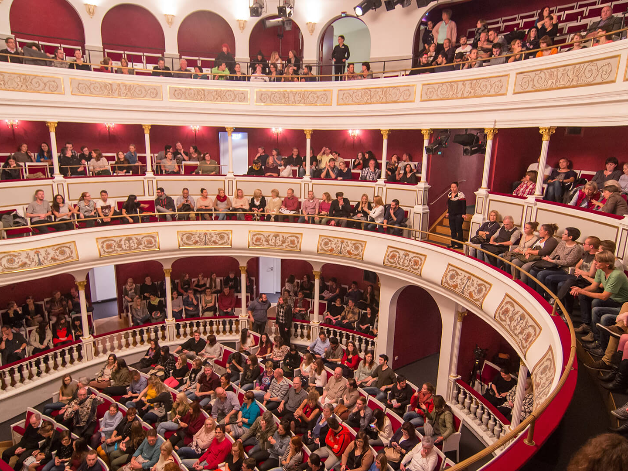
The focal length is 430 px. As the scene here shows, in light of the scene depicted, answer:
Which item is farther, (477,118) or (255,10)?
(255,10)

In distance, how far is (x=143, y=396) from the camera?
28.3 ft

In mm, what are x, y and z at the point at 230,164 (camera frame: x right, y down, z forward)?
(-2629, -2229, 13503)

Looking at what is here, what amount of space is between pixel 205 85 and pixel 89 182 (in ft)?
14.3

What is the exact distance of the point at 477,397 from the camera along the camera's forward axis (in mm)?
8641

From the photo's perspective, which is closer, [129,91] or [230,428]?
[230,428]

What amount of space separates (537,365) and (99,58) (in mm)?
14312

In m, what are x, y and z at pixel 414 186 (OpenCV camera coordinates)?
(2.68, -1.32, 11.58)

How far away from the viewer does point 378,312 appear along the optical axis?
1192cm

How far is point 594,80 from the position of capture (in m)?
7.61

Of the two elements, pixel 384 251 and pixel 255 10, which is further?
pixel 255 10

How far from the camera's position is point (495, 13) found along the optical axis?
1270 centimetres

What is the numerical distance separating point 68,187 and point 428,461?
36.3 ft

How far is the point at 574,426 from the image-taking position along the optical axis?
3.44 meters

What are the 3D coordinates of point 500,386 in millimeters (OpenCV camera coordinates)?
(3700, 2993, 8589)

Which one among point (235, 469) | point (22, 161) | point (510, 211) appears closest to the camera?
point (235, 469)

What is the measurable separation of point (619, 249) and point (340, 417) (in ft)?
17.2

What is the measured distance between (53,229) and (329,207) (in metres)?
6.78

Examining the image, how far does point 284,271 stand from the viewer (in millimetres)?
15682

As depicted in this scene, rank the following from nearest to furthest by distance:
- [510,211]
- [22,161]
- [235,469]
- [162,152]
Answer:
1. [235,469]
2. [510,211]
3. [22,161]
4. [162,152]

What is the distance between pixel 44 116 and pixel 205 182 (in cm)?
451

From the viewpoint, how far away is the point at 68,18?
1301 centimetres

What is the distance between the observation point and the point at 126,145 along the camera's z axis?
13970mm
